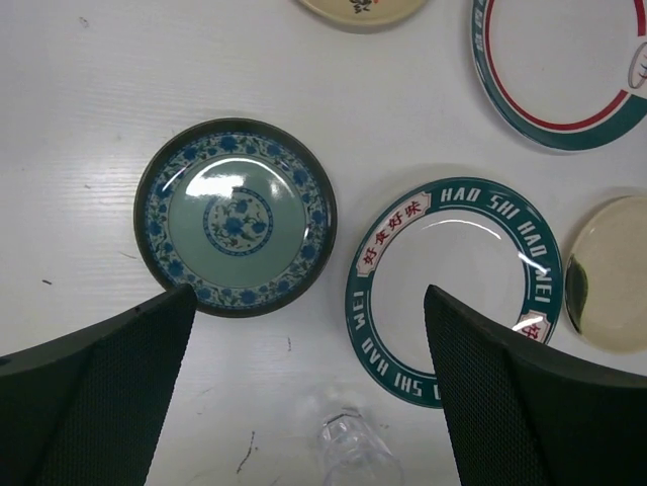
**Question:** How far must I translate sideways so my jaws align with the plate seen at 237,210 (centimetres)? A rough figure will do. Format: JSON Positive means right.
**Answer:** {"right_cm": -6}

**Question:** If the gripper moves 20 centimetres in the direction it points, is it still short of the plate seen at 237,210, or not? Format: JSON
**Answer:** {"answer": false}

